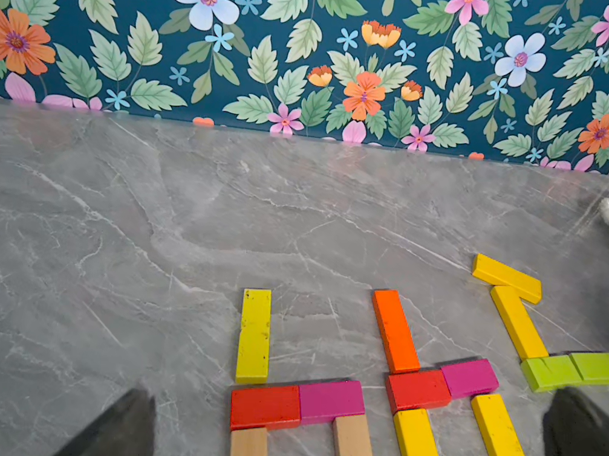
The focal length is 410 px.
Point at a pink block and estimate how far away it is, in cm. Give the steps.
Position in the image: (328, 400)
Edges: (300, 405), (362, 399)
Size in pixels = sqrt((362 - 300)**2 + (405 - 399)**2) = 62 px
Actual size ~ 5.8 cm
Depth = focal length * actual size / size in pixels = 410 * 5.8 / 62 = 38.4 cm
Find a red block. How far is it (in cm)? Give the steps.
Position in the image: (260, 406)
Edges: (231, 410), (299, 407)
Size in pixels = sqrt((299 - 231)**2 + (410 - 407)**2) = 68 px
Actual size ~ 5.9 cm
Depth = focal length * actual size / size in pixels = 410 * 5.9 / 68 = 35.6 cm
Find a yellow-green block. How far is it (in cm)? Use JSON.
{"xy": [506, 453], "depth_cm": 38.1}
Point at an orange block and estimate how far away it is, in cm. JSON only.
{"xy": [389, 310], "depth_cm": 46.3}
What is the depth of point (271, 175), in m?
0.591
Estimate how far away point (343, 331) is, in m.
0.444
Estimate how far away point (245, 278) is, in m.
0.459
